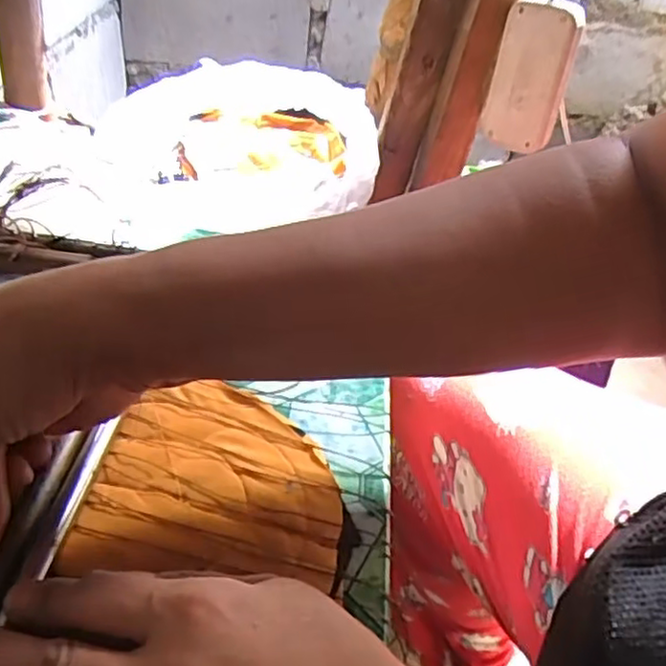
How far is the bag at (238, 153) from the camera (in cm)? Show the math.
Edge pixels: (98, 151), (364, 97)
True size: about 28.1 cm
Size in the image = sqrt((364 - 98)^2 + (151 - 97)^2) = 271 px
Focal length: about 670 px
Depth = focal length * true size / size in the image = 670 * 28.1 / 271 = 69.5 cm
